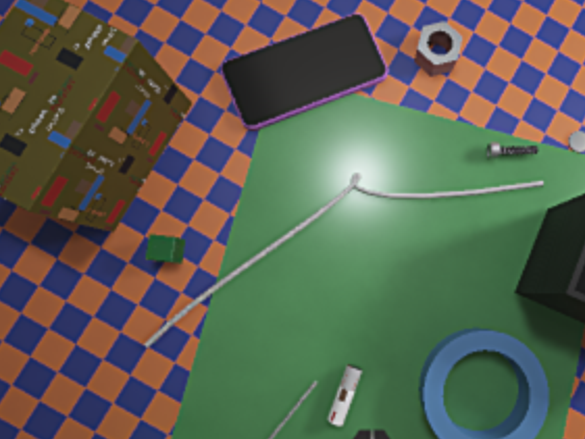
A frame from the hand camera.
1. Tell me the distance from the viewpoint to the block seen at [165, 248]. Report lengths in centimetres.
35.9 cm
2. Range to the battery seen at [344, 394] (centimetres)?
31.7 cm
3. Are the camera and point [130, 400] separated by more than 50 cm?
no
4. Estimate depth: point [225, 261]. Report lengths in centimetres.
37.1 cm
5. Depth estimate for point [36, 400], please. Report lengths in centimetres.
37.5 cm
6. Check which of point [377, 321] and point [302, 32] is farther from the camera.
point [302, 32]
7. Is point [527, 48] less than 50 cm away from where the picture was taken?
yes
